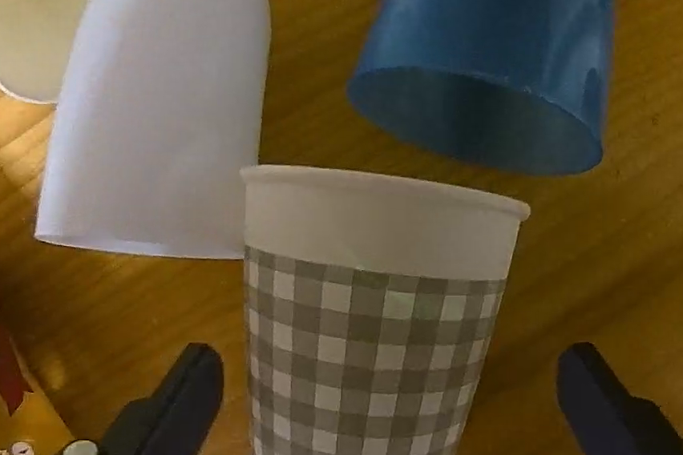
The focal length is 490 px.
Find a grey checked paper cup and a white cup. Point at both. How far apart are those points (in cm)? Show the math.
Grey checked paper cup: pixel (369, 371), depth ~ 9.3 cm
White cup: pixel (160, 106), depth ~ 11.1 cm
Gap across the image ~ 7.8 cm
Depth gap = 11.1 - 9.3 = 1.8 cm
Distance = sqrt(gap across the image**2 + depth gap**2) = sqrt(7.8**2 + 1.8**2) = 8.0 cm
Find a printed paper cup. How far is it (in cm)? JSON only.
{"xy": [38, 20], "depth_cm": 12.2}
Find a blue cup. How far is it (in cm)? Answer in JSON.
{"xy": [505, 2], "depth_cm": 10.4}
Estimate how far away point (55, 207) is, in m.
0.104
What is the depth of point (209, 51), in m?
0.119
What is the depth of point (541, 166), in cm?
14.7
